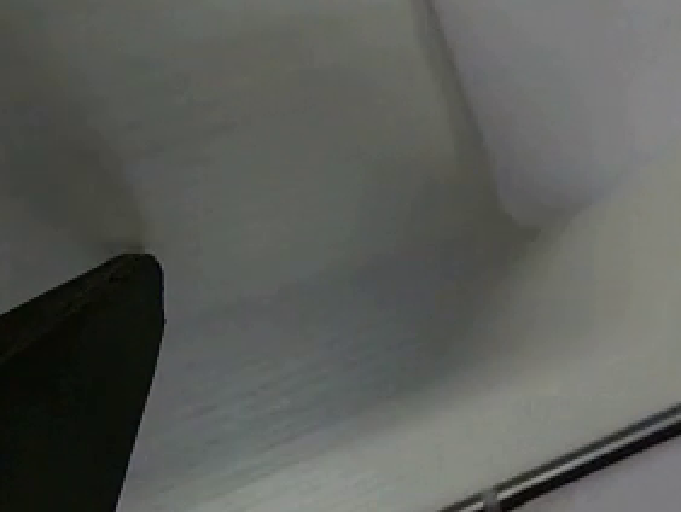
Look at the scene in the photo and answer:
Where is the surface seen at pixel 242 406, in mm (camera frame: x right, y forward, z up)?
(-18, 185, -28)

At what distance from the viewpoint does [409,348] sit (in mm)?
191

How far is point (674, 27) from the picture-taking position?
15.9 cm

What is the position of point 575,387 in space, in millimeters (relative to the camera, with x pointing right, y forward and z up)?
(55, 220, -31)

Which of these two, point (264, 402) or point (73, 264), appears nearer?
point (73, 264)

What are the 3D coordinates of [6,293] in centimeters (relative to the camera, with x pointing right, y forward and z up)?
(-5.0, 15.1, -0.5)

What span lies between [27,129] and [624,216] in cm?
11.3

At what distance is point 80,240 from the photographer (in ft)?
0.488

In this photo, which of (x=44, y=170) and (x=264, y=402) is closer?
(x=44, y=170)

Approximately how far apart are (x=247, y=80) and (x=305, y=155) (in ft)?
0.057

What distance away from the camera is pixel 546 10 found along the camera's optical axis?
0.486 ft

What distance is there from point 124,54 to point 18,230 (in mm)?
32

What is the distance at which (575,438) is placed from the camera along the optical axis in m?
0.234

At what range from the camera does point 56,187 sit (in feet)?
0.463

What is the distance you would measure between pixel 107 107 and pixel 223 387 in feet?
0.210

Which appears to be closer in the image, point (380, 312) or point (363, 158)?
point (363, 158)

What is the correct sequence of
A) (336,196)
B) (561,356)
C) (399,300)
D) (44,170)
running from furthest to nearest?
(561,356) → (399,300) → (336,196) → (44,170)

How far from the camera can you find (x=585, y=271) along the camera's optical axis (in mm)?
194

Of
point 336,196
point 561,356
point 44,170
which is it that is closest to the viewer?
point 44,170

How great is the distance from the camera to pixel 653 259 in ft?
0.654

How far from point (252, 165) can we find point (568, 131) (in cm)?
5.8

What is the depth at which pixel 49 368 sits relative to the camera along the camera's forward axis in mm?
117
